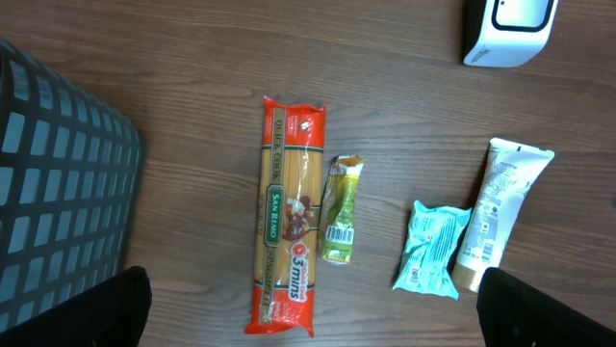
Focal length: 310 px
How much distance lies between the spot at (208, 176) and the spot at (40, 168), point to point? (Unit: cm)
=> ~20.9 cm
does the spot at (159, 182) sit closer to the lens than the spot at (40, 168) does
=> nope
I want the one farther from the camera, the spot at (382, 238) or the spot at (36, 285).
=> The spot at (382, 238) lies farther out.
What's the distance between the spot at (159, 182) and the spot at (475, 158)? (Unit: cm)
=> Around 45.4 cm, point to point.
camera to the spot at (538, 54) distance pls
(Unit: cm)
=> I'd say 45.8 cm.
Depth estimate for the spot at (475, 158), please. (Unit: cm)
=> Its depth is about 45.0 cm.
Calculate the distance from the spot at (382, 238) to the spot at (538, 54). (Unit: cm)
=> It comes to 35.8 cm.
